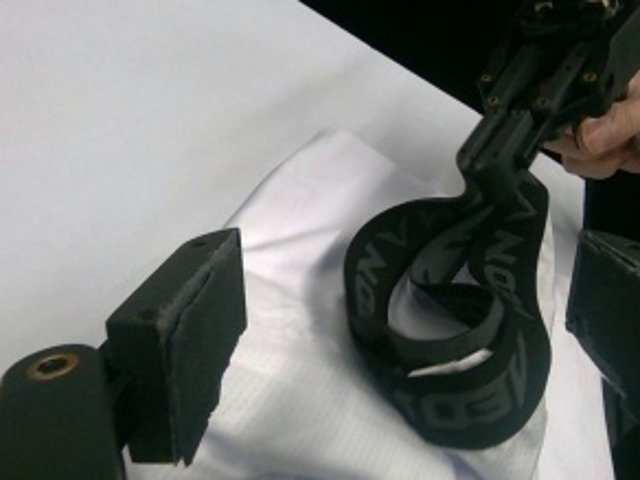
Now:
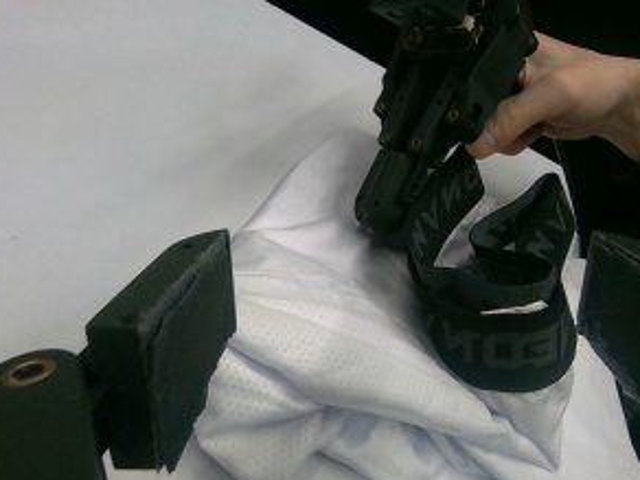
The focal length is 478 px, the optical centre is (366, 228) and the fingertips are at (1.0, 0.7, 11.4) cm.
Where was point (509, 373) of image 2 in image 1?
[458, 433]
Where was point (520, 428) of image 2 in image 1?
out of view
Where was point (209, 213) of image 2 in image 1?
[171, 227]
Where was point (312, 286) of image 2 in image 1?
[269, 325]
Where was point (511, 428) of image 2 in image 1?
out of view
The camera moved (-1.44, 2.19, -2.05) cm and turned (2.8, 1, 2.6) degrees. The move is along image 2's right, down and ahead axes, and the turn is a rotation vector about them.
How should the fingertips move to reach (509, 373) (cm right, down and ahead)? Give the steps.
Match in image 1: (458, 433)
Lens distortion: small
With the camera's turn undone = (458, 433) rotated by (-2.8, -1, -2.6) degrees = (461, 456)
Shift in y = 456 - 373 = 83 px
Pixels from centre = 456 - 228 = 228 px
Depth = (focal length × move down - pixels from centre × move ahead) / shift = (478 × 2.19 - 228 × (-2.05)) / 83 = (1046.82 - (-467.4)) / 83 = 1514.22 / 83 = 18.2 cm
Right of the camera = (x - centre x) × depth / focal length = (509 - 366) × 18.2 / 478 = 5.4 cm
Down from the camera = (y - centre y) × depth / focal length = (373 - 228) × 18.2 / 478 = 5.5 cm
Offset = (right, down, depth) - fingertips = (5.4, 5.5, 18.2) - (1.0, 0.7, 11.4) = (4.4, 4.8, 6.8) cm
Would closing now pinch that exact spot? no
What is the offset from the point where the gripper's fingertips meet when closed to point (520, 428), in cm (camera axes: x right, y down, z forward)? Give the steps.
Match in image 1: out of view, so can't triangulate
Estimated depth ≈ 18.8 cm
Right of the camera = (x - centre x) × depth / focal length = (520 - 366) × 18.8 / 478 = 6.1 cm
Down from the camera = (y - centre y) × depth / focal length = (428 - 228) × 18.8 / 478 = 7.9 cm
Offset = (right, down, depth) - fingertips = (6.1, 7.9, 18.8) - (1.0, 0.7, 11.4) = (5.1, 7.2, 7.4) cm
Would closing now pinch that exact spot? no
